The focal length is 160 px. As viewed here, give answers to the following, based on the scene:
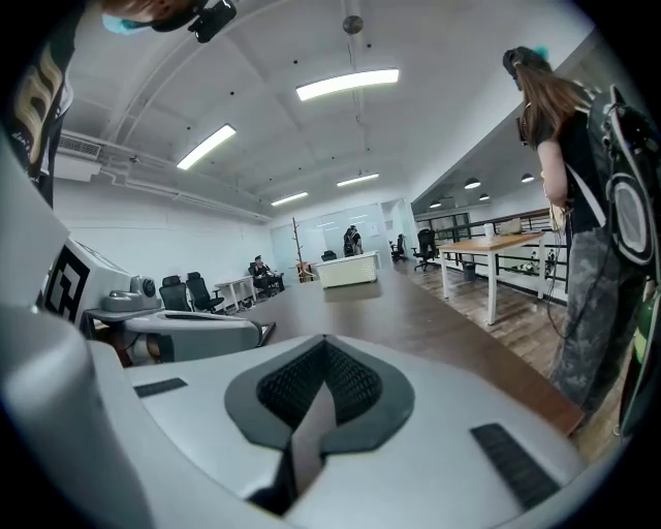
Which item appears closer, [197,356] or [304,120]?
[197,356]

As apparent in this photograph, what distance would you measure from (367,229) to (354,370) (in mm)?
5124

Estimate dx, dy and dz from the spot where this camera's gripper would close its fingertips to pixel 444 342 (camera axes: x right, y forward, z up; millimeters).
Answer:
(222, 124, -99)

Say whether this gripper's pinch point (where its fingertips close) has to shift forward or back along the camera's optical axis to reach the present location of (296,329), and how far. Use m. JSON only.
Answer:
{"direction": "forward", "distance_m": 0.333}

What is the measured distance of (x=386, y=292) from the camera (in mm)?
598

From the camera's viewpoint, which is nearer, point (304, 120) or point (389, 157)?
point (304, 120)

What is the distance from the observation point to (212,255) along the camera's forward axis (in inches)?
136.26

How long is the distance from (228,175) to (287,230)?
103.62 inches

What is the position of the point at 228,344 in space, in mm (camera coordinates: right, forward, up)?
(-73, 95, -62)

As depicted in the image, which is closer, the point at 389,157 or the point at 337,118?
the point at 337,118

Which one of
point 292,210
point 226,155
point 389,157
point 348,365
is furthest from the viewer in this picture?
point 292,210

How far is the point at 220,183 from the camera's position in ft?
11.157

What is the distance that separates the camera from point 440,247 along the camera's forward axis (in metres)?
1.833

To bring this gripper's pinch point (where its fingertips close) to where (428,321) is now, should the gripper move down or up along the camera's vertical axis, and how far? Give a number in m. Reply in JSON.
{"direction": "down", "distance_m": 0.091}

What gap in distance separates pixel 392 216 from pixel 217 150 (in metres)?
5.454

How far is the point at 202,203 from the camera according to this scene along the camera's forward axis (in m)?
3.086

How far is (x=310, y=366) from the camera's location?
0.086 m

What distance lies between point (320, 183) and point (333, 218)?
4.478ft

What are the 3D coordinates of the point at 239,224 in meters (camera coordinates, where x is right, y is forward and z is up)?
(-2.873, 4.556, 1.152)

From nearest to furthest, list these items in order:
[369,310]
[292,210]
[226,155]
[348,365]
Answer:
[348,365] < [369,310] < [226,155] < [292,210]

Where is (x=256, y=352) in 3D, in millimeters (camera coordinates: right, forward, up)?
(-40, 74, -51)

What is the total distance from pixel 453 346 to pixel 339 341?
0.855 feet

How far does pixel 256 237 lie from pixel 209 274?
91.74 inches

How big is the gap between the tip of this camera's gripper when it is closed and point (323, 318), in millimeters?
403

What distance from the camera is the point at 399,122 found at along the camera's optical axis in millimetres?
2801

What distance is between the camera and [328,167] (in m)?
4.380

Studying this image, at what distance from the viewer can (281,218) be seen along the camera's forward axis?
5.537 meters
